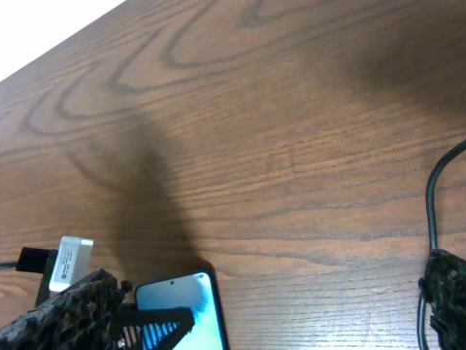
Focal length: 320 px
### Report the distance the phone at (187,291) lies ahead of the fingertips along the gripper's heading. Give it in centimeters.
16 cm

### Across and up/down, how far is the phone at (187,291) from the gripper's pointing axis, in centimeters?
7 cm to the left, then 16 cm down

